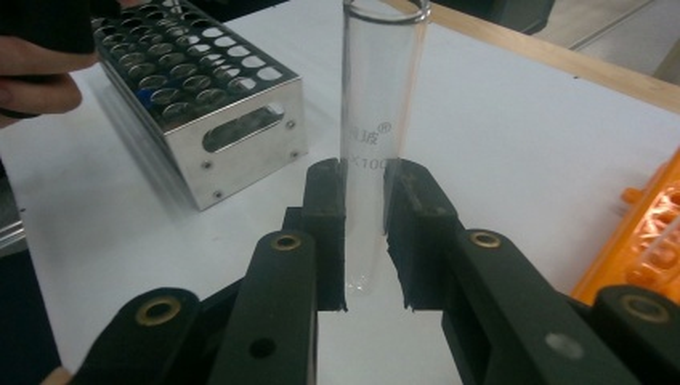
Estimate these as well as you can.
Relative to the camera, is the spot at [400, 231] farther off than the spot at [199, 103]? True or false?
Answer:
False.
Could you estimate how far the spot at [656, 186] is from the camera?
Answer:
About 20.5 centimeters.
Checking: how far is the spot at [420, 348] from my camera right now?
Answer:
Somewhere near 19.3 centimeters.
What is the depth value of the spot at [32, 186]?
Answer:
It's about 28.7 centimeters away.
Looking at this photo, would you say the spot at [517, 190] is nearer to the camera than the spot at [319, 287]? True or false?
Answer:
False.
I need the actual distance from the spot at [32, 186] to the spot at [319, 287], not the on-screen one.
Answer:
Around 32.6 centimeters, point to point.
